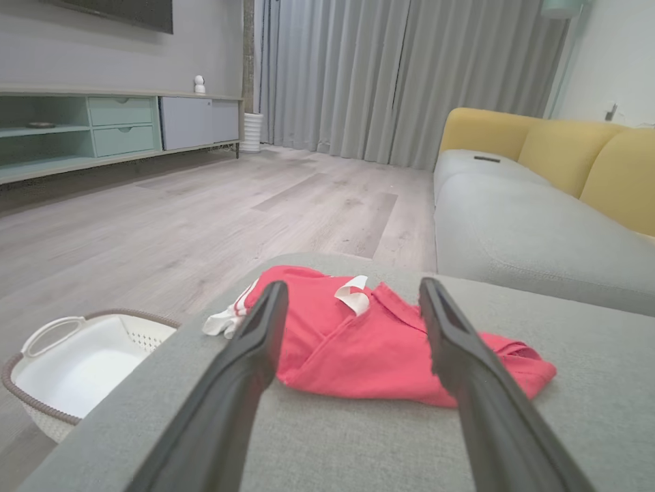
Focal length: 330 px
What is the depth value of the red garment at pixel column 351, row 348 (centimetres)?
approx. 27.8cm
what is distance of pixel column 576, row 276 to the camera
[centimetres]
approx. 63.2cm
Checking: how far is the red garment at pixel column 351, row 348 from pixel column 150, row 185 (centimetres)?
approx. 211.1cm
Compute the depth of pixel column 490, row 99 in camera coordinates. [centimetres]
approx. 329.7cm
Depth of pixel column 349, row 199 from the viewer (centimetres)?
approx. 222.2cm
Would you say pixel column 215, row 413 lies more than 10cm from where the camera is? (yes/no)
no
